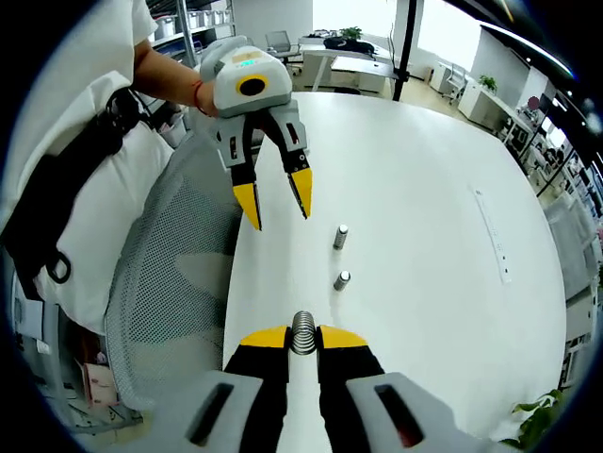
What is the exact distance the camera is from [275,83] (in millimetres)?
143

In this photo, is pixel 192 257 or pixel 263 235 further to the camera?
pixel 263 235

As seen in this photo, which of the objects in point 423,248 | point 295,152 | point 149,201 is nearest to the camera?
point 295,152

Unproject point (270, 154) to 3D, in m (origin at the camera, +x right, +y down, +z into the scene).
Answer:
(-0.080, -0.189, 0.440)

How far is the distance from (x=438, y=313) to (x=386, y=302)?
0.343 ft

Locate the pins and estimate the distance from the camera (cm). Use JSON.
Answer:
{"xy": [340, 237], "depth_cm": 28.8}

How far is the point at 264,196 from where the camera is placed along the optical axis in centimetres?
37.9

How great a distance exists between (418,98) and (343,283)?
367.5 centimetres

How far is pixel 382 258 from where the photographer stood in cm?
31.5

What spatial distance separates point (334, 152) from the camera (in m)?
0.442

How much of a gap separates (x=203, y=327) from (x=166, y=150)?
11.27 inches

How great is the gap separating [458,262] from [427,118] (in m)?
0.598

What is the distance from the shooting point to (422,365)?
224 mm

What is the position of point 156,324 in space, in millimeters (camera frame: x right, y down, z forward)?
(-199, 121, 193)

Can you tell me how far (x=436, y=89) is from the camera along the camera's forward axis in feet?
8.984

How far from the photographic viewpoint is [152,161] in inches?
7.65

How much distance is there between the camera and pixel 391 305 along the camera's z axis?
0.277 meters

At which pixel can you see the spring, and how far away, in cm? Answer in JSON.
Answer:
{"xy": [302, 331], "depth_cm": 10.7}

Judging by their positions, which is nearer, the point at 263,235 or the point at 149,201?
the point at 149,201
